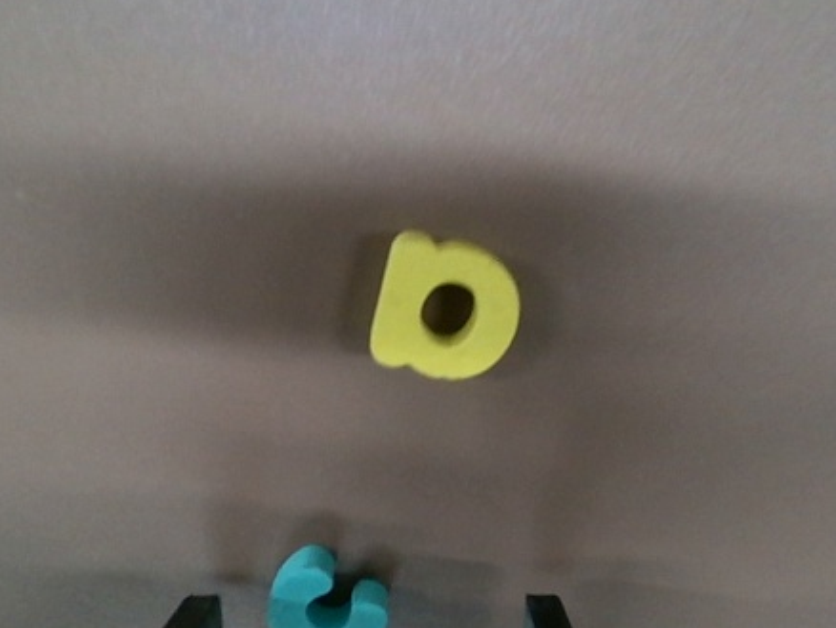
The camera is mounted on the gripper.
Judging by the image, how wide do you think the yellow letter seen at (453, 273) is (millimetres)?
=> The yellow letter seen at (453, 273): about 25 millimetres.
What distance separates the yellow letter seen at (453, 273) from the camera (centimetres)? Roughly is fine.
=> The depth is 13 centimetres.
